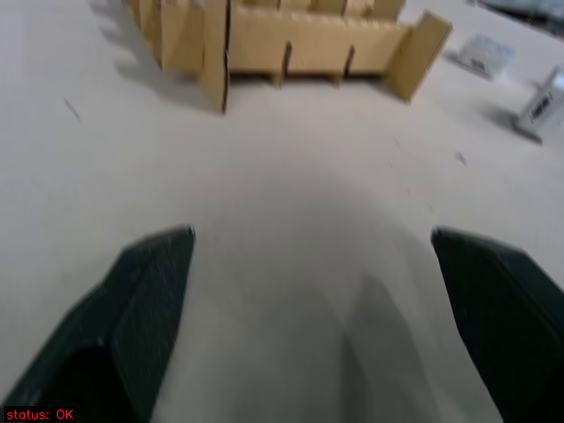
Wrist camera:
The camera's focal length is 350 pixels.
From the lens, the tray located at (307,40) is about 7.5 inches away.
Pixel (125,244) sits 4.0 inches from the camera.
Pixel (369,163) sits 6.4 inches from the camera.
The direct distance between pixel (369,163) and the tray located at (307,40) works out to 3.2 inches.
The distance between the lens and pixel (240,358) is 3.3 inches.
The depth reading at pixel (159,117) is 5.9 inches.
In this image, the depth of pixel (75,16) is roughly 8.2 inches.
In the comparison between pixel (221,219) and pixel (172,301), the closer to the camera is pixel (172,301).
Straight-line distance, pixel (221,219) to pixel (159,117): 2.6 inches.
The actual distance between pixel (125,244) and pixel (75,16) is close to 7.3 inches.
